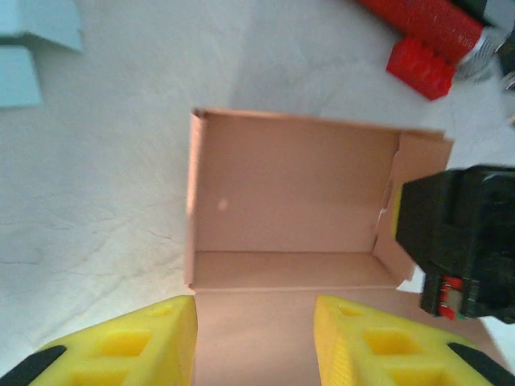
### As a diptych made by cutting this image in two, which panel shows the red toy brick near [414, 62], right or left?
Right.

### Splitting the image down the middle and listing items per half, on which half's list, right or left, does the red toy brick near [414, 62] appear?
Right.

